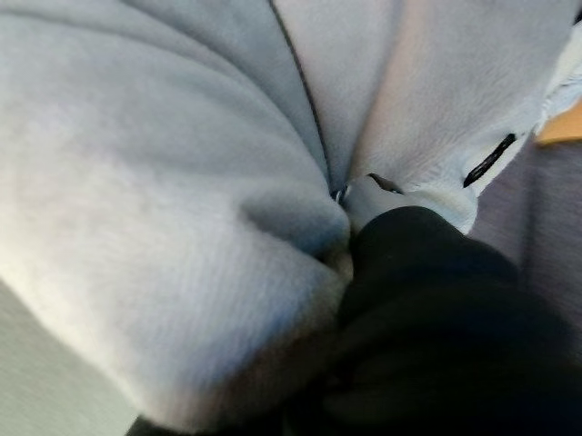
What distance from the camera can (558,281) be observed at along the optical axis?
0.540 m

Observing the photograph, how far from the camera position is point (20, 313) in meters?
0.408

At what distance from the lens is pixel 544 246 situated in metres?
0.535

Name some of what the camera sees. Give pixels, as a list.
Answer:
- cloth (163, 136)
